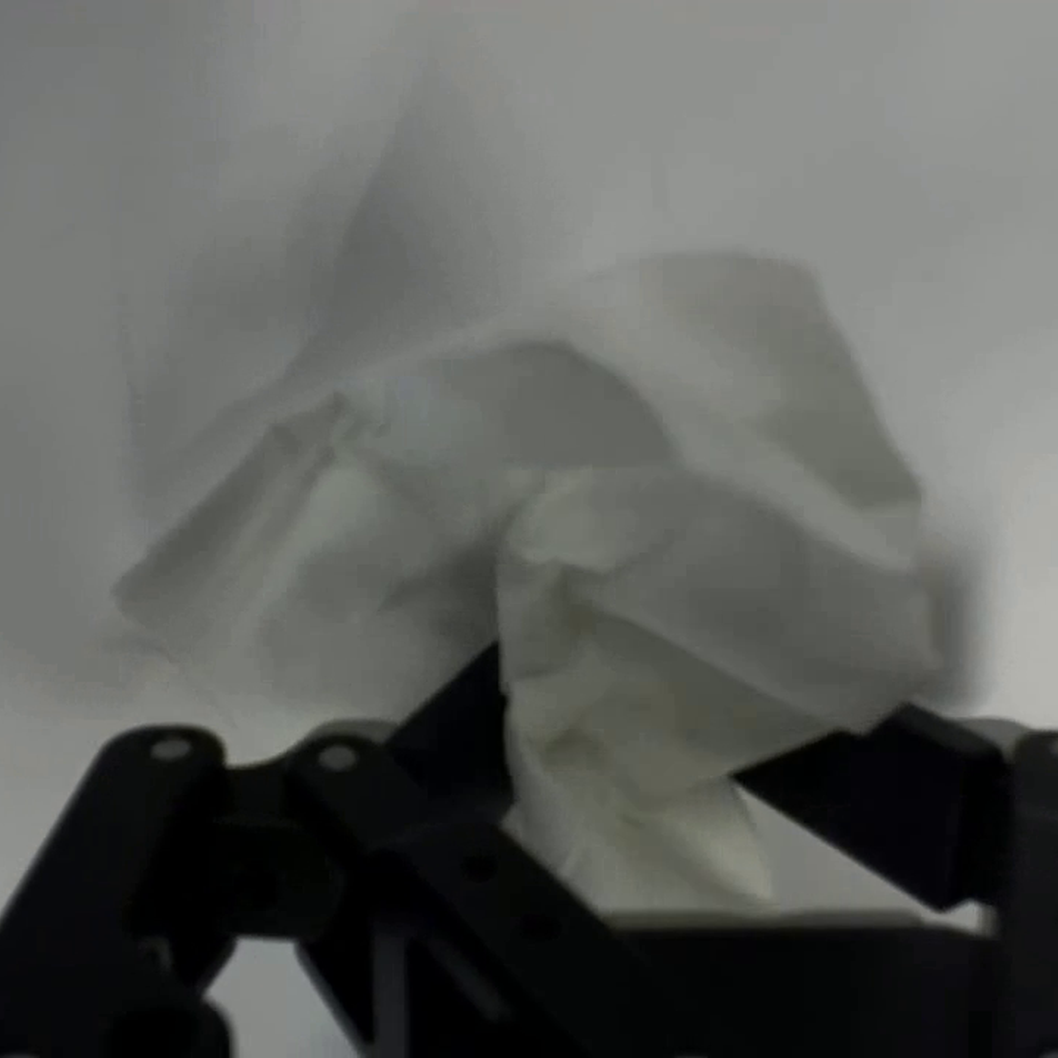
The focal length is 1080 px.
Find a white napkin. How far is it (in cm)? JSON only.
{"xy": [600, 487], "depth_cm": 14.4}
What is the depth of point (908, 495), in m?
0.149
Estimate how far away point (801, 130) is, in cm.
13.8
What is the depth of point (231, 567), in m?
0.155
